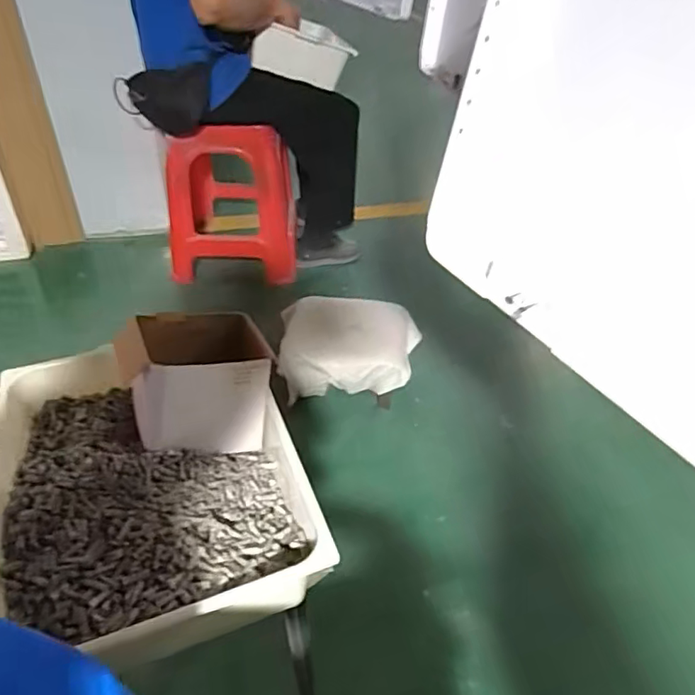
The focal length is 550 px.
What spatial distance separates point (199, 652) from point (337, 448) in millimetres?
461

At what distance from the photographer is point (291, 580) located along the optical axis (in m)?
0.477

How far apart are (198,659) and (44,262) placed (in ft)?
4.361

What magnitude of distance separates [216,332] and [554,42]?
0.444 meters

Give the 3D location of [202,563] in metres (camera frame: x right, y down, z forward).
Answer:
(-0.125, 0.186, 0.476)

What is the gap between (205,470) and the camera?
0.557 metres

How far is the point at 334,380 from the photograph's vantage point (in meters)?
1.220

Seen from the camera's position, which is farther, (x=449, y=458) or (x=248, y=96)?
(x=248, y=96)

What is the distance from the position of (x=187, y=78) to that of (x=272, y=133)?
0.230 meters

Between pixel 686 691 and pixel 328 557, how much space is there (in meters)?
0.655

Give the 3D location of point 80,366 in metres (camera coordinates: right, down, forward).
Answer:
(-0.314, 0.023, 0.650)

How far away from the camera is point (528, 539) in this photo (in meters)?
0.996

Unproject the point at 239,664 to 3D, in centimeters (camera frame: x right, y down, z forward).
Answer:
(-16.2, 47.4, 82.9)

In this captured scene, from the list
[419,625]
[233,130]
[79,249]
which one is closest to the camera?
[419,625]

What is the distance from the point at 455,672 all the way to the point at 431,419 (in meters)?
0.491

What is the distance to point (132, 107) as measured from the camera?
1.366 m

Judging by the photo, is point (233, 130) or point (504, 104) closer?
point (504, 104)

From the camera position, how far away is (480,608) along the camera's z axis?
0.936 meters

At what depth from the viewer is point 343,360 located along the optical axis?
118.3 centimetres

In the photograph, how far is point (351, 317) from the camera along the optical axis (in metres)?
1.255

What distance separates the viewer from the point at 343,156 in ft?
5.035

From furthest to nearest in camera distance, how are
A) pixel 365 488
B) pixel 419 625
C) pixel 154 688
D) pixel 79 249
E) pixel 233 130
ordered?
pixel 79 249, pixel 233 130, pixel 365 488, pixel 419 625, pixel 154 688
